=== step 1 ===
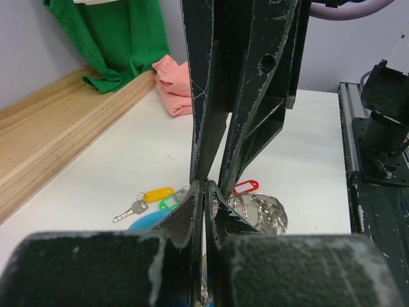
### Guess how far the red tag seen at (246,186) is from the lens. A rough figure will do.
The depth of the red tag seen at (246,186) is 40cm.

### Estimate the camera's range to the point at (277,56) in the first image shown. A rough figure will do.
The depth of the point at (277,56) in the first image shown is 12cm.

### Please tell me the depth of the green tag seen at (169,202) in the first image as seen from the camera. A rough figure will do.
Seen from the camera, the green tag seen at (169,202) in the first image lies at a depth of 38cm.

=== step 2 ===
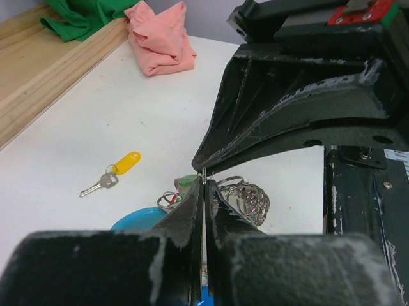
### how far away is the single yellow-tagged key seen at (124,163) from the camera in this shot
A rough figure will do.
The single yellow-tagged key seen at (124,163) appears at a camera distance of 36cm.

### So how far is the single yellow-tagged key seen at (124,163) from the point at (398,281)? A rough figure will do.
The single yellow-tagged key seen at (124,163) and the point at (398,281) sit about 37cm from each other.

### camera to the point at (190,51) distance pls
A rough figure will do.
In camera coordinates, the point at (190,51) has a depth of 58cm.

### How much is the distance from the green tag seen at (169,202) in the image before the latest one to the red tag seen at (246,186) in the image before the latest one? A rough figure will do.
The green tag seen at (169,202) in the image before the latest one and the red tag seen at (246,186) in the image before the latest one sit about 12cm from each other.

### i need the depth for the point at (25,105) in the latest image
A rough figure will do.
The depth of the point at (25,105) in the latest image is 40cm.

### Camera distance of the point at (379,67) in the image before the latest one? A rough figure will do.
The depth of the point at (379,67) in the image before the latest one is 37cm.

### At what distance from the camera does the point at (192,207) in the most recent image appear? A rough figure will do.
Looking through the camera, the point at (192,207) in the most recent image is about 10cm away.

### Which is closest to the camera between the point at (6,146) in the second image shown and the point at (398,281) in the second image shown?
Of the point at (6,146) in the second image shown and the point at (398,281) in the second image shown, the one in front from the camera's view is the point at (398,281) in the second image shown.

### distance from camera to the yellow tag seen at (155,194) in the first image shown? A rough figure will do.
From where the picture was taken, the yellow tag seen at (155,194) in the first image shown is about 39cm away.

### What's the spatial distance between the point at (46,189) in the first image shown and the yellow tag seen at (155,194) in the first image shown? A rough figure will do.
The segment joining the point at (46,189) in the first image shown and the yellow tag seen at (155,194) in the first image shown has a length of 19cm.

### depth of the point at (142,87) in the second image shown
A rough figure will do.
The picture puts the point at (142,87) in the second image shown at a depth of 50cm.

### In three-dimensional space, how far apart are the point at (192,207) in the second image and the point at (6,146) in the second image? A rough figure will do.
The distance of the point at (192,207) in the second image from the point at (6,146) in the second image is about 42cm.

